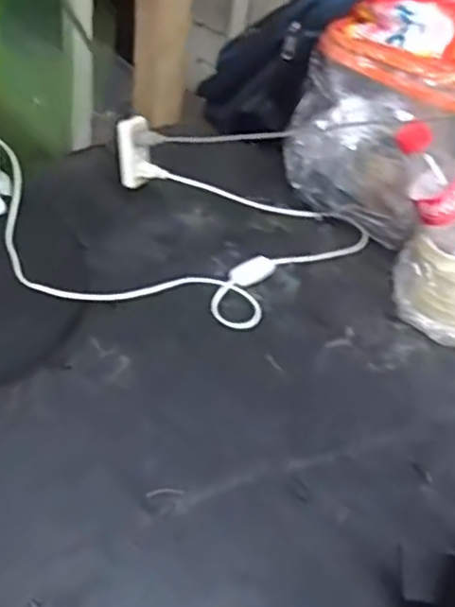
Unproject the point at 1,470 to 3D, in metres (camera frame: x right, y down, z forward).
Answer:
(-0.191, 0.141, 0.547)

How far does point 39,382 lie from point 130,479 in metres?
0.13

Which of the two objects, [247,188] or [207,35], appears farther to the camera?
[207,35]

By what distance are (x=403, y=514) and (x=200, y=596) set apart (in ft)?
0.61

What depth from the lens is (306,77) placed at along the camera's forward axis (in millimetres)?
865

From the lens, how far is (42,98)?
59.39 inches

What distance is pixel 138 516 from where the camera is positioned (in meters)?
0.54

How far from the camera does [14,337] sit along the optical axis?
2.065ft

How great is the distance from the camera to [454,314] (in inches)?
27.86

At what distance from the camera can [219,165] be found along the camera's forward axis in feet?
2.75

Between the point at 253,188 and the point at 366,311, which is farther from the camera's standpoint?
the point at 253,188

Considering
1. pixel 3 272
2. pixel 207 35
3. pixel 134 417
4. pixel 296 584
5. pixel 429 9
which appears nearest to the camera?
pixel 296 584

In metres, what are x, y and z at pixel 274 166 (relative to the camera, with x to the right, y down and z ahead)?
(0.060, -0.176, 0.873)

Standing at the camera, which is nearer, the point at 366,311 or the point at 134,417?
the point at 134,417

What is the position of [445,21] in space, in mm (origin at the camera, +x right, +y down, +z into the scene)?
(238, -310, 763)

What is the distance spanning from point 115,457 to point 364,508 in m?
0.22

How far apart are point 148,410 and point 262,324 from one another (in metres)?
0.17

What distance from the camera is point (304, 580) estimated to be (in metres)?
0.51

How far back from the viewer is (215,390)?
651 millimetres

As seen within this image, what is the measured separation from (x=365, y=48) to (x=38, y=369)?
494mm

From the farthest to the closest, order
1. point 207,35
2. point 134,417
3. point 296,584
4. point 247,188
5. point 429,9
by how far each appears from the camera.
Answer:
point 207,35 → point 247,188 → point 429,9 → point 134,417 → point 296,584

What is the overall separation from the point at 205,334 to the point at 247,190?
0.25 m

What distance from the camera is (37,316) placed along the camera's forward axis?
0.66 meters
